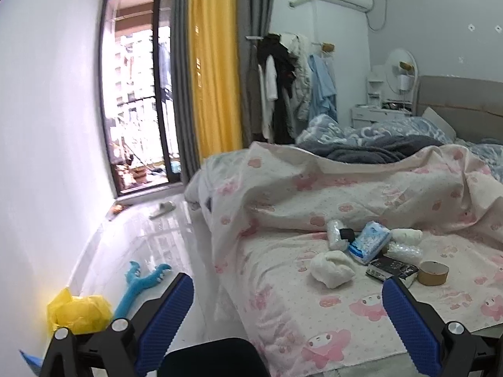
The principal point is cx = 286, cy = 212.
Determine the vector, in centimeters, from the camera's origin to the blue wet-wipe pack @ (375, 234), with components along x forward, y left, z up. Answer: [38.8, -15.2, -4.3]
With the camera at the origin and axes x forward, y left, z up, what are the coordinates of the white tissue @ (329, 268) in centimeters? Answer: [32.1, -6.1, -8.1]
